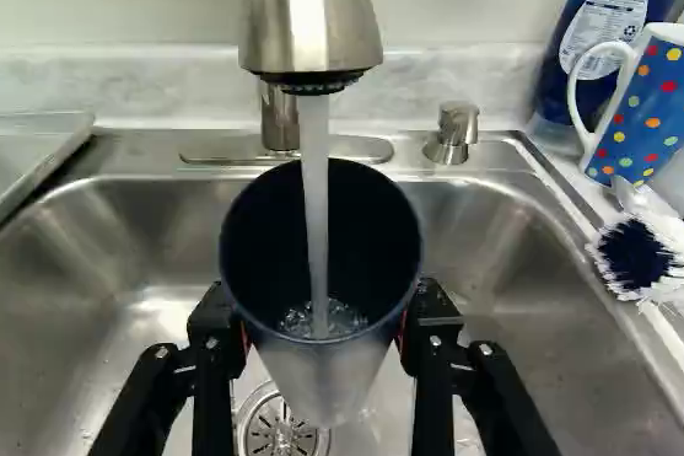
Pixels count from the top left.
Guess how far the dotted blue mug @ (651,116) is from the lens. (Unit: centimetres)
Its depth is about 25.2 cm.
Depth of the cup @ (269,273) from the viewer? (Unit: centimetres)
Approximately 16.4 cm.
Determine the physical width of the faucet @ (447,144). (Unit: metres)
Maybe 0.043 m.
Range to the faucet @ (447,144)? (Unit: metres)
It's roughly 0.342 m from the lens.
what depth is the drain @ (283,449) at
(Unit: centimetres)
I'd say 33.5 cm.
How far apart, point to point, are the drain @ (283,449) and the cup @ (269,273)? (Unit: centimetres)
Straight line: 29.1 cm.
